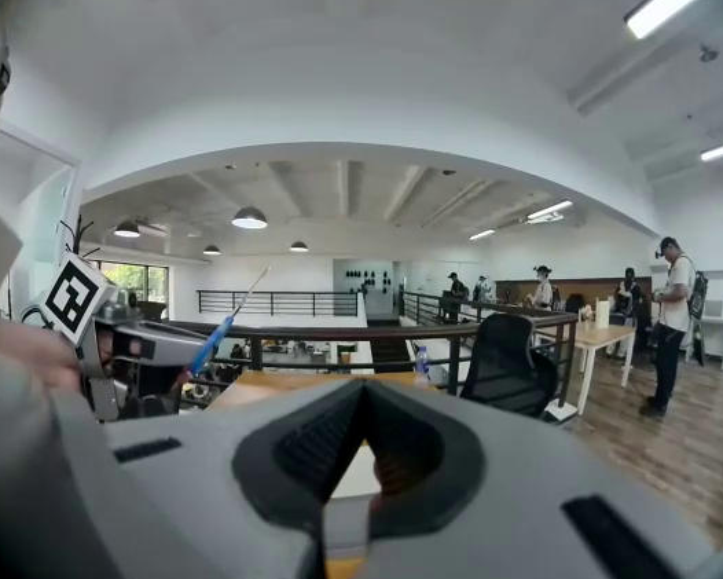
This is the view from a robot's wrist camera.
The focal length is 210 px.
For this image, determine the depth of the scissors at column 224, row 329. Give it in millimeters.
Approximately 220 mm
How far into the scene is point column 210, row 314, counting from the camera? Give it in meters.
Approximately 5.661 m
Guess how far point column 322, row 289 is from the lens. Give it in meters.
Approximately 5.856 m
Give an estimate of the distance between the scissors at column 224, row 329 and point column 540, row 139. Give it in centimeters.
Approximately 252.9 cm
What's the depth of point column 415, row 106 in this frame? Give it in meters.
Approximately 1.157 m
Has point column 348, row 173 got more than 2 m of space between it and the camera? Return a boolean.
True
